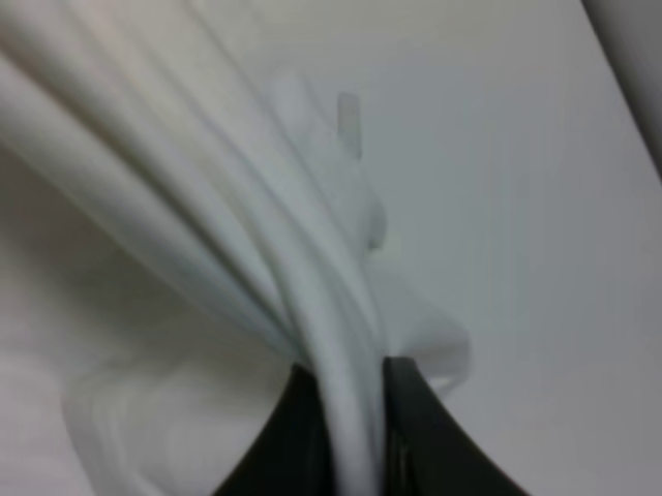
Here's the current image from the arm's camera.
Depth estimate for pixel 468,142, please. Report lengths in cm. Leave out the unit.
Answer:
32.8
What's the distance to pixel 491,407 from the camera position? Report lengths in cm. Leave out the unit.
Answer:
34.5
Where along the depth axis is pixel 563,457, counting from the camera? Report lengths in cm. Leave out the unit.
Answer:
36.8
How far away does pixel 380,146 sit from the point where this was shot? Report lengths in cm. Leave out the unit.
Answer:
30.7
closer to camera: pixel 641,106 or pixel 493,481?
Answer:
pixel 493,481
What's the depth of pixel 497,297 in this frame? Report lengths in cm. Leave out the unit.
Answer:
34.2
